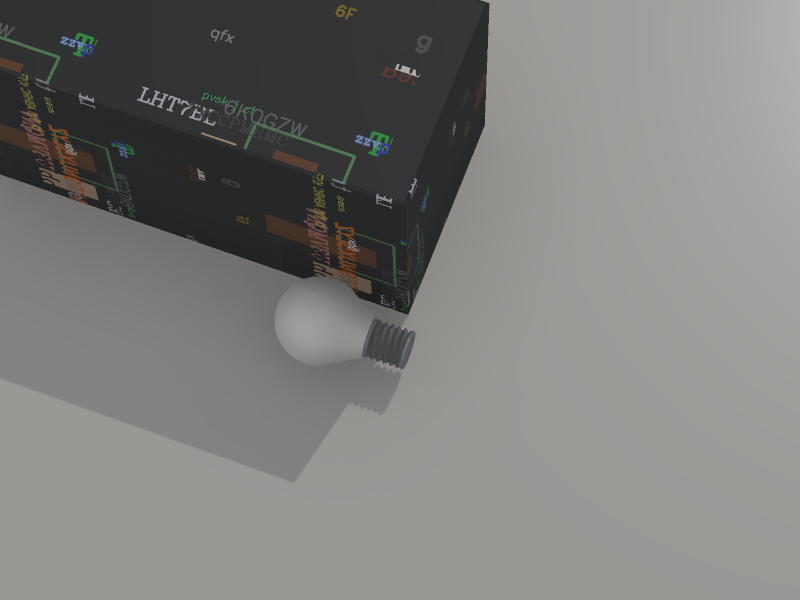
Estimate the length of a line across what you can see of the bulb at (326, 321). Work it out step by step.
Real span ~ 3.4 cm
Edge pixels: (275, 319), (393, 324)
Apparent span = sqrt((393 - 275)**2 + (324 - 319)**2) = 118 px
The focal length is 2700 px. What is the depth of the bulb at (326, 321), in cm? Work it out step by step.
Depth = focal length * real span / apparent span = 2700 * 3.4 / 118 = 77.8 cm
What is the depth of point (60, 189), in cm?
79.7
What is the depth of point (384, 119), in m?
0.724
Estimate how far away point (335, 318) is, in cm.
76.0
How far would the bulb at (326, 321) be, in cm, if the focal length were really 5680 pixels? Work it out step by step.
Depth = focal length * real span / apparent span = 5680 * 3.4 / 118 = 163.7 cm
